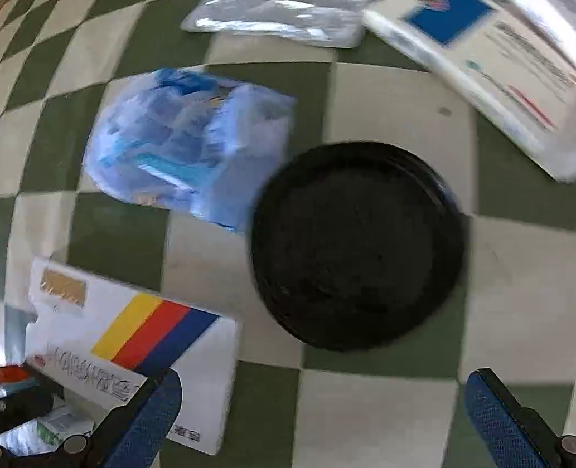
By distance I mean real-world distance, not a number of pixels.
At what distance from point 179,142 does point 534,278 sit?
213 millimetres

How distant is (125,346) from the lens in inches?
7.29

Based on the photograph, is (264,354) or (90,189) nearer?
(264,354)

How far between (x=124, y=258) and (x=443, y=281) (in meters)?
0.188

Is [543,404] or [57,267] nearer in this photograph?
[543,404]

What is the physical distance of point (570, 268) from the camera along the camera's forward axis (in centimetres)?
15.3

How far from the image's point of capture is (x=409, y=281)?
165 millimetres

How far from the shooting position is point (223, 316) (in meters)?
0.181

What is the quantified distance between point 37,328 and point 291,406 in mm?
196

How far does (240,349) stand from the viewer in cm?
17.8

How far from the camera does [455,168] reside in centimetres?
17.4

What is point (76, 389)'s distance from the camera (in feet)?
0.622

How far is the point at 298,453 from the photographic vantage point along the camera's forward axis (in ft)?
0.535

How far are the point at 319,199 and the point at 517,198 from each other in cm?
11.5

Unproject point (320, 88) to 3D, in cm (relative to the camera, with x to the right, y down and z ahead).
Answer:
(1.8, -8.9, 19.6)

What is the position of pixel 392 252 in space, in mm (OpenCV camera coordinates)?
(53, 9, 168)

